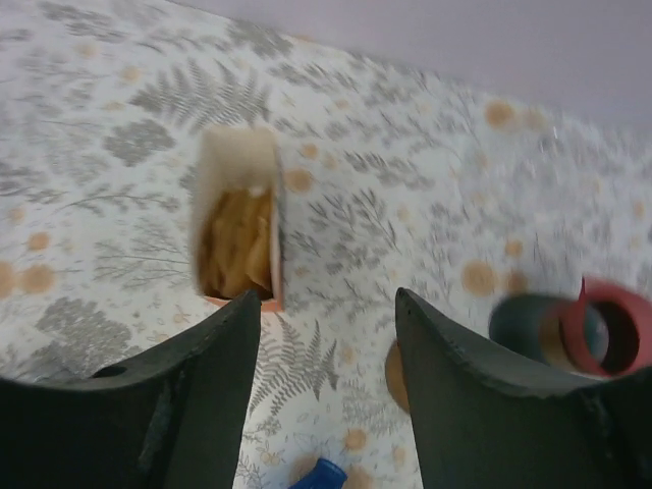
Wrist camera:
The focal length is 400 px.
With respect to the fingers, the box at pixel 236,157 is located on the left.
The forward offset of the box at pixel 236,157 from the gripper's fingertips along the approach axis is 19 cm.
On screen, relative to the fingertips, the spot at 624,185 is higher.
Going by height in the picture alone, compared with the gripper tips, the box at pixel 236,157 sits higher.
